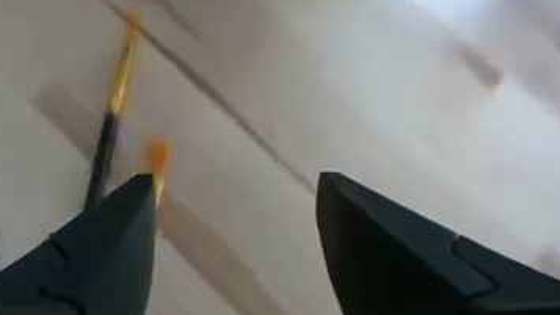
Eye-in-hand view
what depth is the surface at (220,88) at Answer: 173mm
Is the surface at (353,228) nearer the camera than the surface at (262,141), or is it the reverse? Answer: the surface at (353,228)
Checking: how far is the surface at (60,155) from my camera right now? Answer: 154mm
How far off is the surface at (218,312) from the surface at (91,30)? Answer: 102mm
So how far away from us is the surface at (91,30) in this picture? Answer: 167mm
Under 65mm from the camera, the surface at (218,312)? Answer: no
distance the surface at (60,155) and the surface at (413,196) Answer: 116mm
